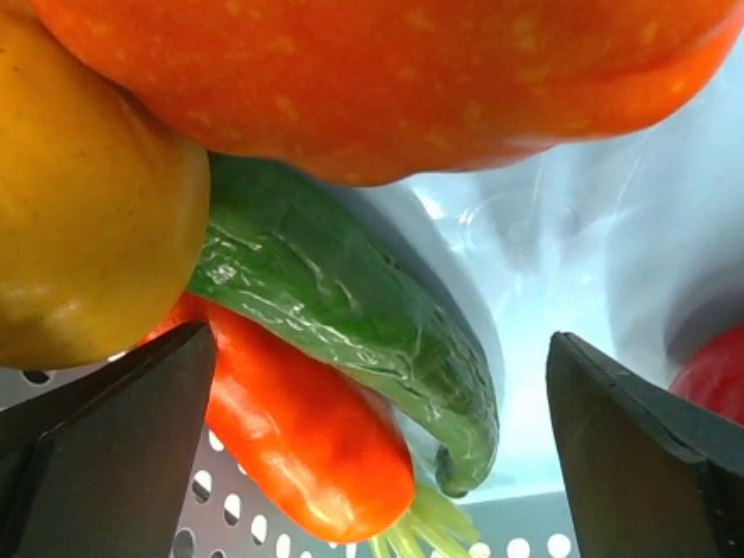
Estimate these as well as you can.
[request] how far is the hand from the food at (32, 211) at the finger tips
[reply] The gap from the gripper tips to the food at (32, 211) is around 0.089 m.
